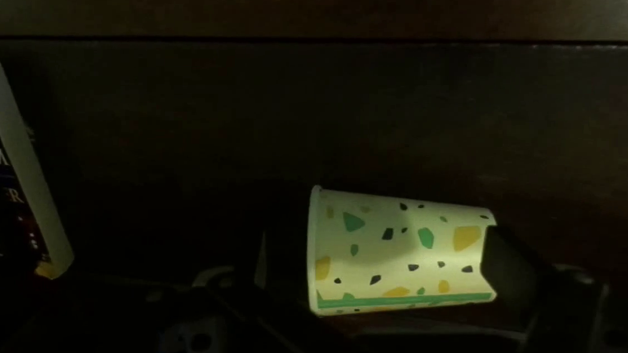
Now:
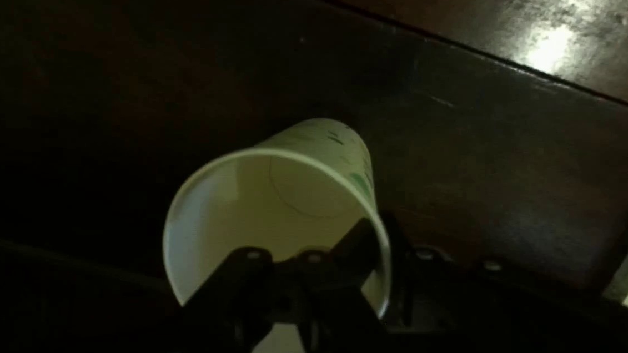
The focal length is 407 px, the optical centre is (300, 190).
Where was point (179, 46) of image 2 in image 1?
[211, 106]
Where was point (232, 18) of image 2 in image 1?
[242, 72]
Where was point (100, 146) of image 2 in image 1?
[180, 194]
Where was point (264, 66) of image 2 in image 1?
[280, 103]
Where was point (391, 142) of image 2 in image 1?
[416, 142]
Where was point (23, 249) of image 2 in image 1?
[152, 279]
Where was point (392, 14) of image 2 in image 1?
[379, 25]
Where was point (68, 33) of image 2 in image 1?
[133, 117]
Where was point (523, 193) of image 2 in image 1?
[582, 162]
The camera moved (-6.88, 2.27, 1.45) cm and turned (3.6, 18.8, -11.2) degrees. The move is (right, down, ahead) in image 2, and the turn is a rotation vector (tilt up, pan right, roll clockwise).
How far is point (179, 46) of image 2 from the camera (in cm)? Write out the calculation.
In image 1: (211, 106)
Lens distortion: small
Without the rotation = (211, 106) rotated by (-3.6, -18.8, 11.2) degrees = (76, 92)
Parallax in x = 76 − 179 = -103 px
Pixels from centre = 76 − 300 = -224 px
Depth = (focal length × move right − pixels from centre × move ahead) / parallax = (407 × (-6.88) − (-224) × 1.45) / (-103) = (-2800.16 − (-324.8)) / (-103) = -2475.36 / (-103) = 24.0 cm
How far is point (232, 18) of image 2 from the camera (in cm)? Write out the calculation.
In image 1: (242, 72)
Lens distortion: small
Without the rotation = (242, 72) rotated by (-3.6, -18.8, 11.2) degrees = (122, 66)
Parallax in x = 122 − 232 = -110 px
Pixels from centre = 122 − 300 = -178 px
Depth = (focal length × move right − pixels from centre × move ahead) / parallax = (407 × (-6.88) − (-178) × 1.45) / (-110) = (-2800.16 − (-258.1)) / (-110) = -2542.06 / (-110) = 23.1 cm
